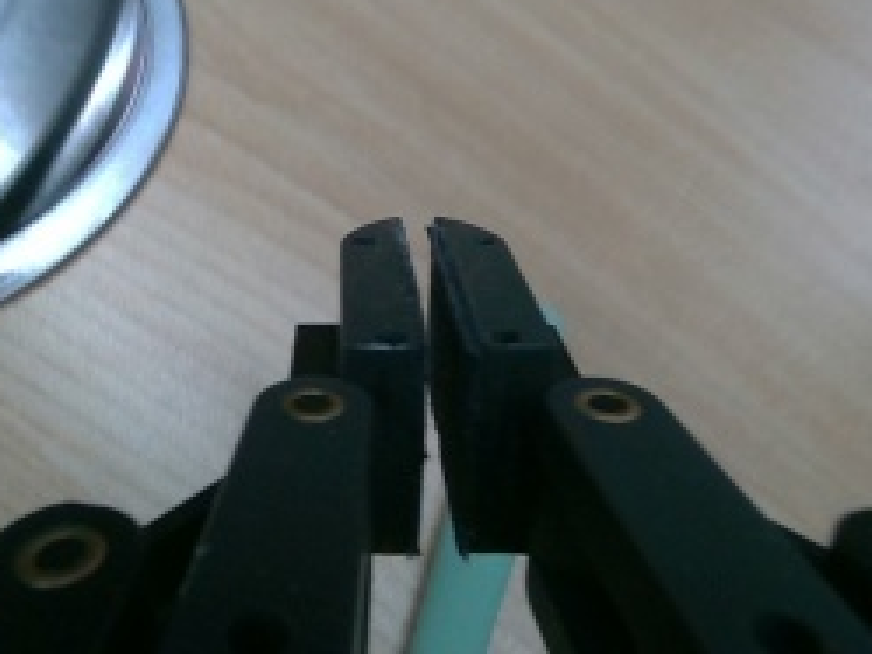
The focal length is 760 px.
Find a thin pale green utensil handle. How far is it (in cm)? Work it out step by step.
Location: (467, 603)
Edge pixels: (423, 583), (498, 604)
Size in pixels = √((498 - 423)² + (604 - 583)²) = 78 px
Physical size ≈ 1.3 cm
Distance from the camera = focal length · physical size / size in pixels = 760 · 1.3 / 78 = 12.7 cm
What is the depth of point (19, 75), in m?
0.165
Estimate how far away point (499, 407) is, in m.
0.075
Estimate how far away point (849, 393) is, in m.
0.173
